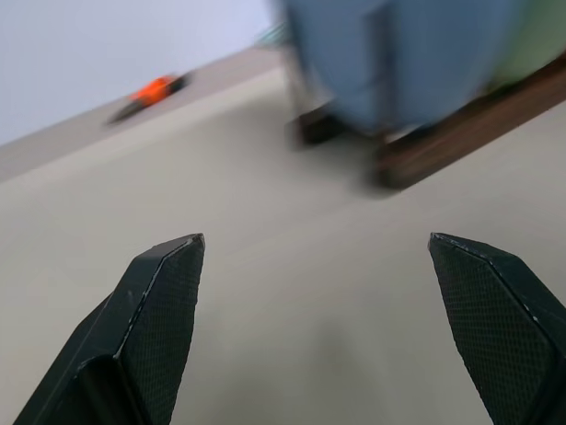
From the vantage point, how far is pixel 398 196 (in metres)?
0.208

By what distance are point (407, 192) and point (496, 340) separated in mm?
146

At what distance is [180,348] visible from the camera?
0.080 meters

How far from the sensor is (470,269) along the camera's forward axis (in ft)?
0.266

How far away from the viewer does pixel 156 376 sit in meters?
0.067

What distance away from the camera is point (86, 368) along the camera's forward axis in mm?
55

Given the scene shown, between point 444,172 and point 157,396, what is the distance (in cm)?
20.0

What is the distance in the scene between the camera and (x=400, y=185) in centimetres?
21.1

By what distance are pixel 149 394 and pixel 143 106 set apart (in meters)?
0.513

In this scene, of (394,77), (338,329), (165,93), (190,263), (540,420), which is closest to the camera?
(540,420)

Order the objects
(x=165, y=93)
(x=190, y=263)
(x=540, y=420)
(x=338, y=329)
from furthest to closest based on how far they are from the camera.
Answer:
1. (x=165, y=93)
2. (x=338, y=329)
3. (x=190, y=263)
4. (x=540, y=420)

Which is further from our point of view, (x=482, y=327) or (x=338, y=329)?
(x=338, y=329)

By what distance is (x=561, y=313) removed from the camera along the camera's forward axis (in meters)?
0.062

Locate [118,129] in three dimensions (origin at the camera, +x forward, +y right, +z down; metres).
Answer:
(0.460, -0.208, -0.106)

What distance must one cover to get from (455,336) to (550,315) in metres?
0.031

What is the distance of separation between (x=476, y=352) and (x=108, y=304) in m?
0.076

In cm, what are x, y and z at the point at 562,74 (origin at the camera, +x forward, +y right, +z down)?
(24.5, 19.0, -9.4)

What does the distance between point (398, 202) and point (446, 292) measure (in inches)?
4.52

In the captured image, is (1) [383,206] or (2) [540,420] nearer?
(2) [540,420]

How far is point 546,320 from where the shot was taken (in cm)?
6.1

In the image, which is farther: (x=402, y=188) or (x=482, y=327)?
(x=402, y=188)

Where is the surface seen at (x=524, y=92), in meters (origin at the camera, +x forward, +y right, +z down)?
(0.235, 0.158, -0.079)

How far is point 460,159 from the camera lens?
0.224 metres
